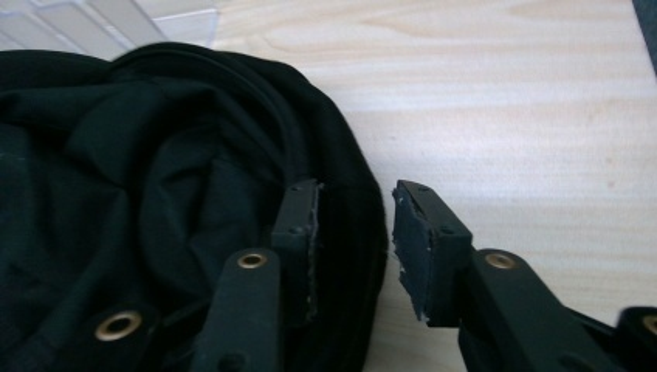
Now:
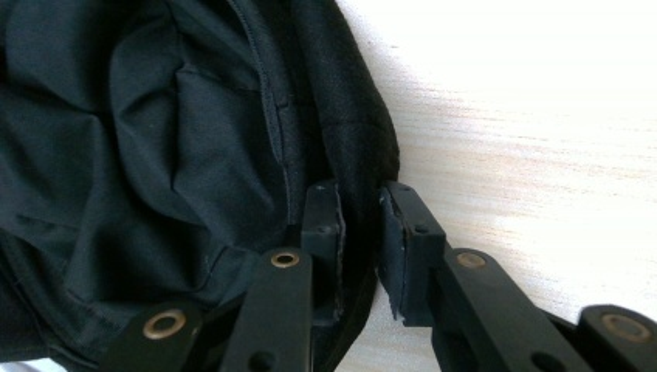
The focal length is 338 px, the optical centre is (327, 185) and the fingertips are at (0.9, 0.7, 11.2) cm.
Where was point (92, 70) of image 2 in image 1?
[138, 154]
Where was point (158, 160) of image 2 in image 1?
[180, 220]
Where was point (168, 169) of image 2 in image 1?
[186, 229]
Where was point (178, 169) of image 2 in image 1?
[196, 230]
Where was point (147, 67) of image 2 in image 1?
[190, 152]
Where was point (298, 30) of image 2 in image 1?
[318, 133]
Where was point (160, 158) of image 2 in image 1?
[182, 219]
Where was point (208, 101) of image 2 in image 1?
[233, 182]
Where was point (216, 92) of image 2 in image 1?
[241, 176]
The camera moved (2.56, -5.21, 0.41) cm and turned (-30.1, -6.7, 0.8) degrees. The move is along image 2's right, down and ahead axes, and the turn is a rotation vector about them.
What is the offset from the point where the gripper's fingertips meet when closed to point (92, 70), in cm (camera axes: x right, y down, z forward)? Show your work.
Match in image 1: (138, 154)
Lens distortion: small
Without the rotation = (138, 154) rotated by (30.1, 6.7, -0.8) degrees = (153, -42)
Parallax in y = -42 − 70 = -112 px
Pixels from centre = -42 − 185 = -227 px
Depth = (focal length × move down − pixels from centre × move ahead) ÷ parallax = (338 × (-5.21) − (-227) × 0.41) ÷ (-112) = (-1760.98 − (-93.07)) ÷ (-112) = -1667.91 ÷ (-112) = 14.9 cm
Right of the camera = (x − centre x) × depth ÷ focal length = (92 − 327) × 14.9 ÷ 338 = -10.4 cm
Down from the camera = (y − centre y) × depth ÷ focal length = (70 − 185) × 14.9 ÷ 338 = -5.1 cm
Offset = (right, down, depth) − fingertips = (-10.4, -5.1, 14.9) − (0.9, 0.7, 11.2) = (-11.3, -5.8, 3.7) cm
Is that point where the fingertips would close? no
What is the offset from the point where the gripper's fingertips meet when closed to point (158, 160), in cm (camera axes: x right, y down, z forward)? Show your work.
Match in image 1: (180, 220)
Lens distortion: small
Without the rotation = (180, 220) rotated by (30.1, 6.7, -0.8) degrees = (214, 38)
Parallax in y = 38 − 160 = -122 px
Pixels from centre = 38 − 185 = -147 px
Depth = (focal length × move down − pixels from centre × move ahead) ÷ parallax = (338 × (-5.21) − (-147) × 0.41) ÷ (-122) = (-1760.98 − (-60.27)) ÷ (-122) = -1700.71 ÷ (-122) = 13.9 cm
Right of the camera = (x − centre x) × depth ÷ focal length = (158 − 327) × 13.9 ÷ 338 = -6.9 cm
Down from the camera = (y − centre y) × depth ÷ focal length = (160 − 185) × 13.9 ÷ 338 = -1.0 cm
Offset = (right, down, depth) − fingertips = (-6.9, -1.0, 13.9) − (0.9, 0.7, 11.2) = (-7.8, -1.7, 2.7) cm
Is that point where the fingertips would close? no
